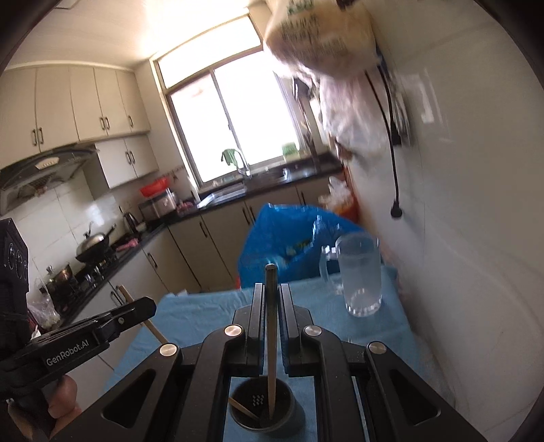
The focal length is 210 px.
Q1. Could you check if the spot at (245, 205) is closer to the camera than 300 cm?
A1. yes

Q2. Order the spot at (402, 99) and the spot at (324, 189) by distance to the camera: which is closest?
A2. the spot at (402, 99)

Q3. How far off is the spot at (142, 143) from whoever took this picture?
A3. 172 cm

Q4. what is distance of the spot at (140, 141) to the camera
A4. 170 cm

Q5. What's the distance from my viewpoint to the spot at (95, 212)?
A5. 137 cm

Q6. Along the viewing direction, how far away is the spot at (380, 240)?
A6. 81 cm

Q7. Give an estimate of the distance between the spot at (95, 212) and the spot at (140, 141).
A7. 86 cm

